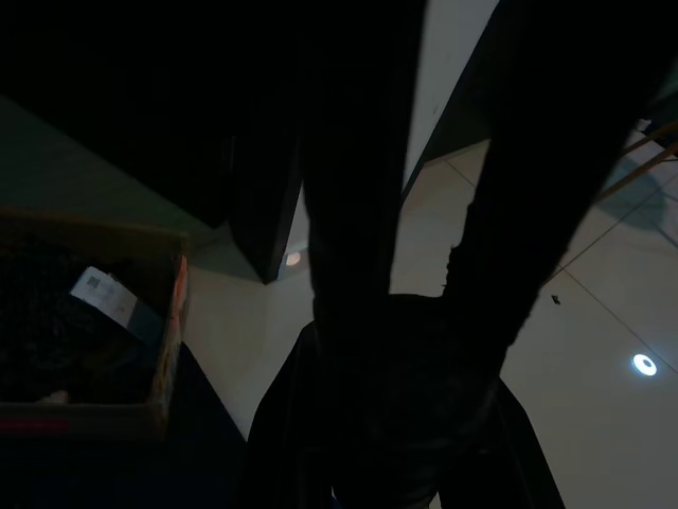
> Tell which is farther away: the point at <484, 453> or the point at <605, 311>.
I'd go with the point at <605, 311>.
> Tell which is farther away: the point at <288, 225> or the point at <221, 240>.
I'd go with the point at <221, 240>.
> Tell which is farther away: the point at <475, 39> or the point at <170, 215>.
I'd go with the point at <170, 215>.
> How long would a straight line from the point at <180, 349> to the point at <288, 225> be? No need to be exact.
About 28 centimetres, straight-line.
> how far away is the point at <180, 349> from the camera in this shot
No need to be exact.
73 centimetres.
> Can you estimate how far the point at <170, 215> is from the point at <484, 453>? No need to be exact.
About 89 centimetres apart.
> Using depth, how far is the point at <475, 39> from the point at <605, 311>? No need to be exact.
They're about 76 centimetres apart.
